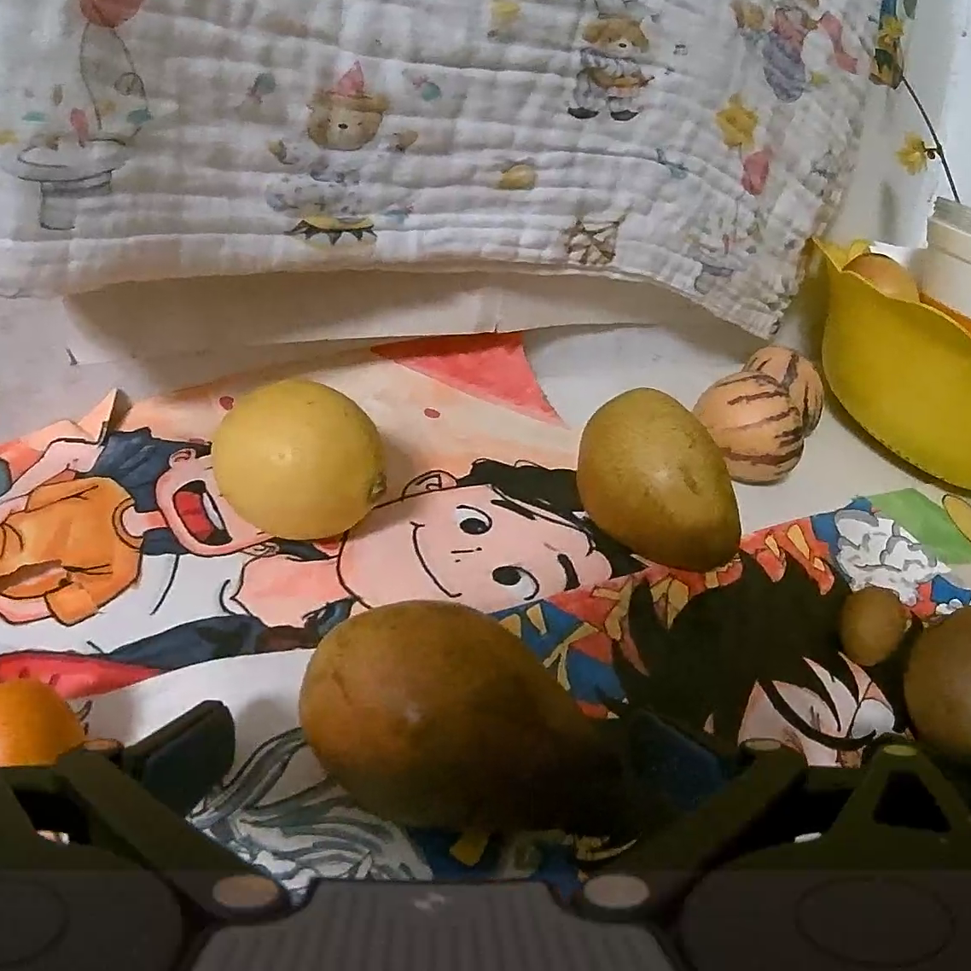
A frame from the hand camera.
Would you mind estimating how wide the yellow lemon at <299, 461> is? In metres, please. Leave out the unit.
0.059
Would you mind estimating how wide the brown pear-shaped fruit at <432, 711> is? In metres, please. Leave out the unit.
0.069
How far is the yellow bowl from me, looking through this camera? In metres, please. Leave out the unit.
0.254
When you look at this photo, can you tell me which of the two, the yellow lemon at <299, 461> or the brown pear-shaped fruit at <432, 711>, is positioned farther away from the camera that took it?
yellow lemon
